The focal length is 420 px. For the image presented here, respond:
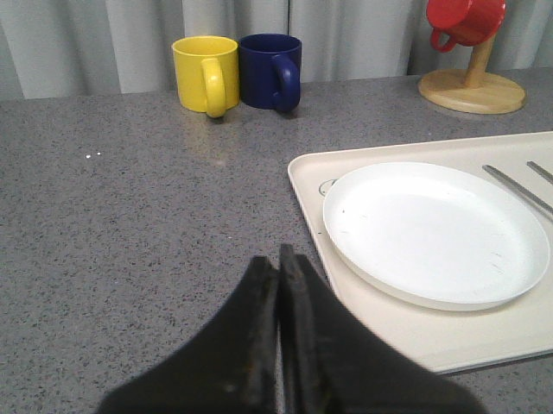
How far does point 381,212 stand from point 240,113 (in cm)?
27.0

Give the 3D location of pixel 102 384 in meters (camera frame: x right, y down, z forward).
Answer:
(-0.110, 0.123, 0.268)

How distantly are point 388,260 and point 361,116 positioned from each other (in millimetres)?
282

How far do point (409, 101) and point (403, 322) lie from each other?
403 mm

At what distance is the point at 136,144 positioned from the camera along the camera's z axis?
0.515 m

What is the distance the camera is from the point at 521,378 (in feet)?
0.895

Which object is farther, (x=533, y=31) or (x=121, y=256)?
(x=533, y=31)

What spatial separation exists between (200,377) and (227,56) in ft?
1.752

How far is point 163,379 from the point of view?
2.37 inches

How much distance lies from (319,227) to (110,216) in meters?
0.197

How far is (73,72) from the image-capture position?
630 millimetres

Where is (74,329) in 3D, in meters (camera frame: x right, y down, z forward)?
(-0.142, 0.099, 0.300)

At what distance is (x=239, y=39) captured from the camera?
64.6 centimetres

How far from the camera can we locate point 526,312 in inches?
12.33

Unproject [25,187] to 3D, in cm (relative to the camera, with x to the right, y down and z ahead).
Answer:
(-25.9, 0.0, 44.0)

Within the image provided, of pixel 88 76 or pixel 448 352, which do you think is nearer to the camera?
pixel 448 352

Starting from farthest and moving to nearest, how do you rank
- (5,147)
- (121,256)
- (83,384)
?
(5,147), (121,256), (83,384)

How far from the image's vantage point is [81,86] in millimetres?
650

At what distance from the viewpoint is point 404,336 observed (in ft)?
0.970

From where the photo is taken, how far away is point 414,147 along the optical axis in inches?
19.43

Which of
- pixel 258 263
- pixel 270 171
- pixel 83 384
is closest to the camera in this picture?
pixel 258 263

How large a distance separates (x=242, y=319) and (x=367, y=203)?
0.347 metres

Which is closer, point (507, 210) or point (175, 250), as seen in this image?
point (175, 250)
